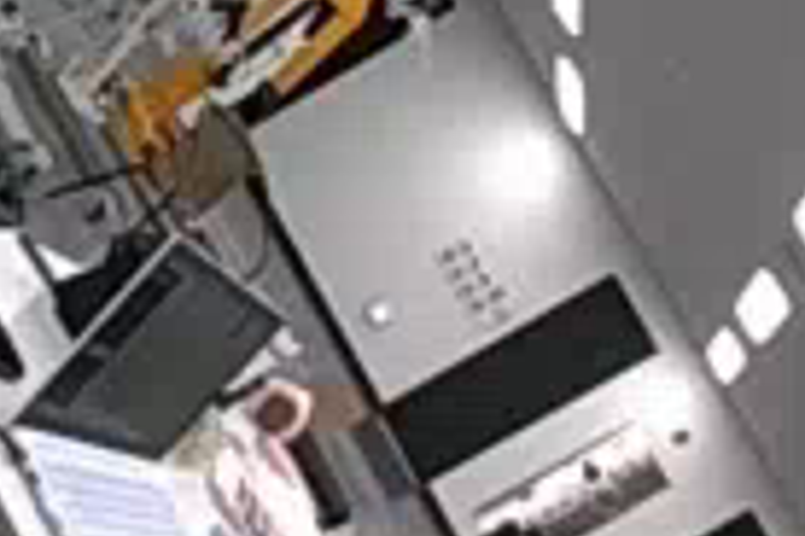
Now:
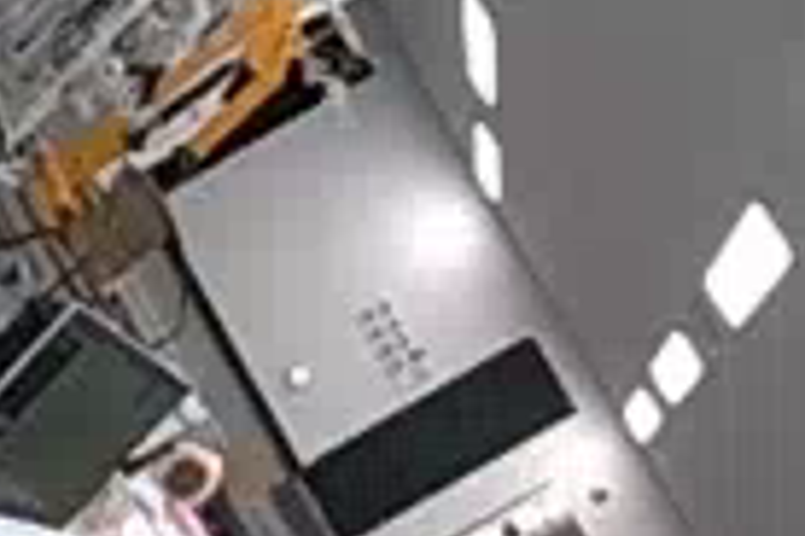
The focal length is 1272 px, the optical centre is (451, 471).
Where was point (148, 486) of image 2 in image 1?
[240, 421]
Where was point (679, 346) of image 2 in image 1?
[766, 284]
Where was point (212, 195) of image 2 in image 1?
[295, 131]
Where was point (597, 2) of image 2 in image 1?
out of view
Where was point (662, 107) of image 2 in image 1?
[753, 37]
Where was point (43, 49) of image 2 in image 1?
out of view
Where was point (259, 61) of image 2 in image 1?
out of view
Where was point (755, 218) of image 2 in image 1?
out of view
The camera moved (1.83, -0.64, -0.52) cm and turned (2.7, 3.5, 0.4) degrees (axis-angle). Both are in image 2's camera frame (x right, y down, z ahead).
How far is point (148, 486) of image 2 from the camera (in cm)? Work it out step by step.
Match in image 1: (240, 421)
Lens distortion: small
With the camera's turn undone = (240, 421) rotated by (-2.7, -3.5, -0.4) degrees = (159, 483)
Shift in x = 159 - 148 = 11 px
Pixels from centre = 159 - 451 = -292 px
Depth = (focal length * move right - pixels from centre * move ahead) / shift = (1272 * 1.83 - (-292) * (-0.52)) / 11 = (2327.76 - 151.84) / 11 = 2175.92 / 11 = 197.8 cm
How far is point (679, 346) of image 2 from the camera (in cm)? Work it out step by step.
Match in image 1: (766, 284)
Lens distortion: small
With the camera's turn undone = (766, 284) rotated by (-2.7, -3.5, -0.4) degrees = (682, 345)
Shift in x = 682 - 679 = 3 px, too small to triangulate
Estimated depth ≈ 728.1 cm
